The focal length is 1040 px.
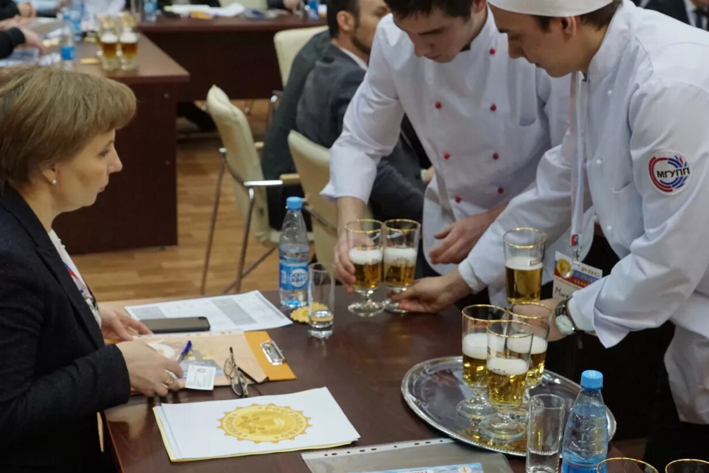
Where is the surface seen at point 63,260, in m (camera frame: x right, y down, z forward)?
(-0.53, 0.04, 1.90)

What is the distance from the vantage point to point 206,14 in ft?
23.4

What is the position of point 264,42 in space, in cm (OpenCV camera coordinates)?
(-60, -130, 698)

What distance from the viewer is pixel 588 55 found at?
1805mm

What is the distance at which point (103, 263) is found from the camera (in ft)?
15.8

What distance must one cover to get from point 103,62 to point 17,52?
23.4 inches

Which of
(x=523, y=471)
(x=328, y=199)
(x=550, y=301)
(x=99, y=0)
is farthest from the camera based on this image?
(x=99, y=0)

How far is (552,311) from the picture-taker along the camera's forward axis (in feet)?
6.17

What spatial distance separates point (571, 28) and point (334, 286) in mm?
825

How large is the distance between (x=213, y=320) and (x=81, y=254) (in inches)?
114

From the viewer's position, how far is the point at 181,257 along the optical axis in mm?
4925

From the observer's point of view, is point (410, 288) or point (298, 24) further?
point (298, 24)

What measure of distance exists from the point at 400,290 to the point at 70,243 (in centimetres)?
301

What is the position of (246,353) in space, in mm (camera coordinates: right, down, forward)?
(-208, 225, 1989)

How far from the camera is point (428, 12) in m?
2.10

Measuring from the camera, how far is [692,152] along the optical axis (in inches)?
62.6

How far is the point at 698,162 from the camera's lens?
159cm

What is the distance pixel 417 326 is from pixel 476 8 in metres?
0.69

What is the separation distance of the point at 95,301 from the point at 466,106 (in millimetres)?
951

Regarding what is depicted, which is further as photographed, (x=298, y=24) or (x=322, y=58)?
(x=298, y=24)

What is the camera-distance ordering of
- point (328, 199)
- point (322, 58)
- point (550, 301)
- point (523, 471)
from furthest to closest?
point (322, 58) → point (328, 199) → point (550, 301) → point (523, 471)

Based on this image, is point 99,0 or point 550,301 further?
point 99,0

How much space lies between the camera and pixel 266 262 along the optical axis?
507 centimetres
